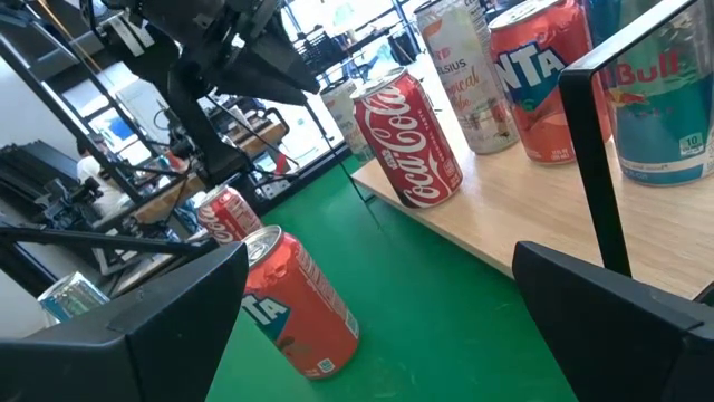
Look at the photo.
Input: Is it the case that the white can @ x=463, y=77 lies farther from the camera than the blue Red Bull can @ x=669, y=106? True or false?
Output: true
Input: Camera-to-orange Fanta can @ x=548, y=83 range?
Output: 25.7 centimetres, roughly.
Input: What's the length of the vector from the orange Fanta can @ x=548, y=83 to the white can @ x=463, y=77?
Output: Close to 8.8 centimetres.
